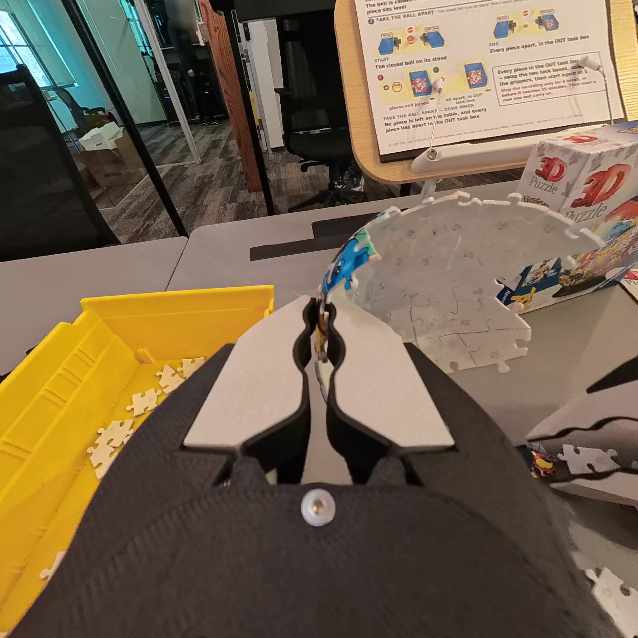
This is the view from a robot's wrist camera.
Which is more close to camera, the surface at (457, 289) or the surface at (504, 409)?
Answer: the surface at (457, 289)
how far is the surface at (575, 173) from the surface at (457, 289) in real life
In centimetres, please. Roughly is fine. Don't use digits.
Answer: seventeen centimetres
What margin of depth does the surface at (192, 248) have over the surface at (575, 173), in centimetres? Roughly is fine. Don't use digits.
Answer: thirty-four centimetres
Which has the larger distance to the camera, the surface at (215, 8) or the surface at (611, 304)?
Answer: the surface at (215, 8)
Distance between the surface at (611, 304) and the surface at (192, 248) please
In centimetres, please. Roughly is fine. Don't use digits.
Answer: sixty-nine centimetres
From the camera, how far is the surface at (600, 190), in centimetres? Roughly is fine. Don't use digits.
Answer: twenty-four centimetres
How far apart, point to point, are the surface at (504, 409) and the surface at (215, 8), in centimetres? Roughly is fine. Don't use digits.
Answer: one hundred ninety-one centimetres
